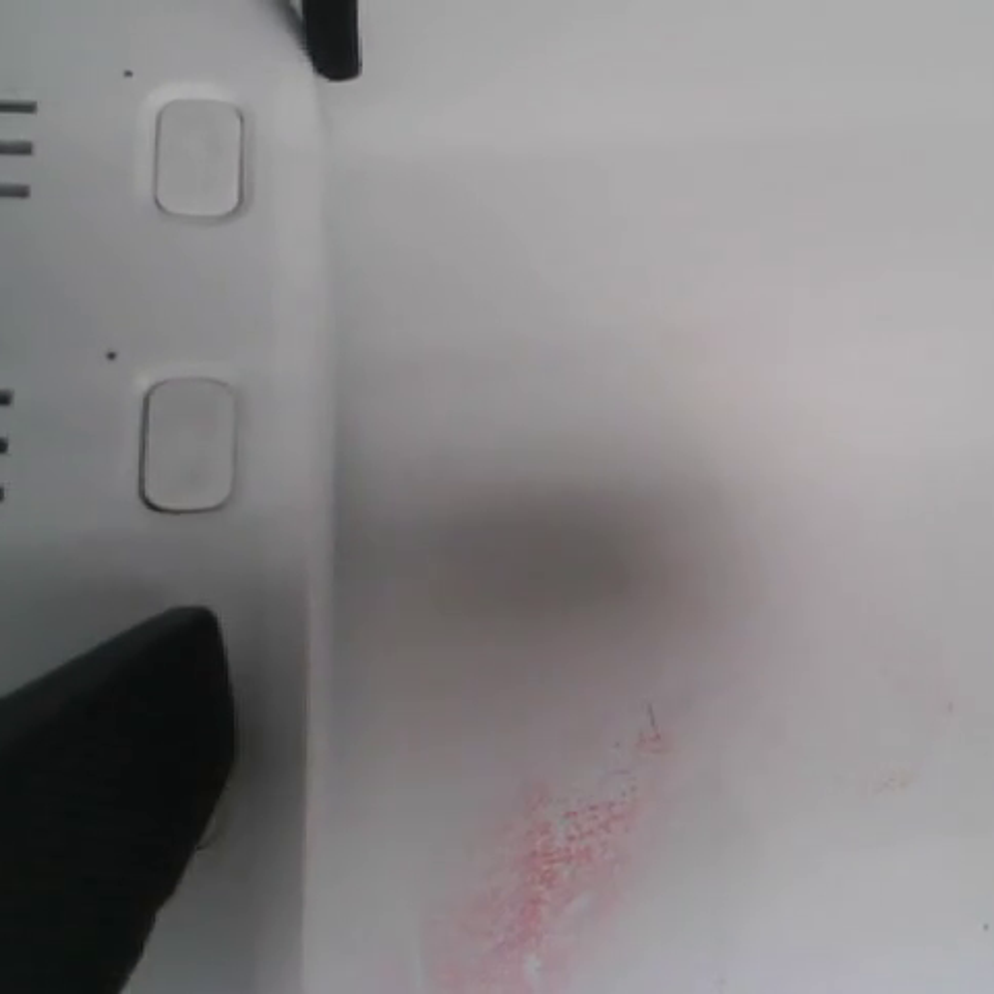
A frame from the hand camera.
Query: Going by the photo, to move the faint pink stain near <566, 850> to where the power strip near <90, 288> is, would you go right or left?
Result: left
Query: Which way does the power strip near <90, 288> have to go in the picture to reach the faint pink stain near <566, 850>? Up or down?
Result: down
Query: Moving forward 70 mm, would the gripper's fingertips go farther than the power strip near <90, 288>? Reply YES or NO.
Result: YES
